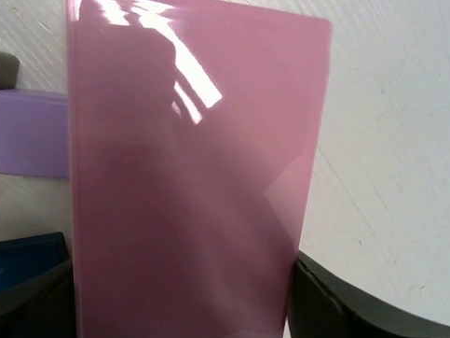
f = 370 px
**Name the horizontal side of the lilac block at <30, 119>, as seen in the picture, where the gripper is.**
Right

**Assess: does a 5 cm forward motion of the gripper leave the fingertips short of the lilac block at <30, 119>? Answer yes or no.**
No

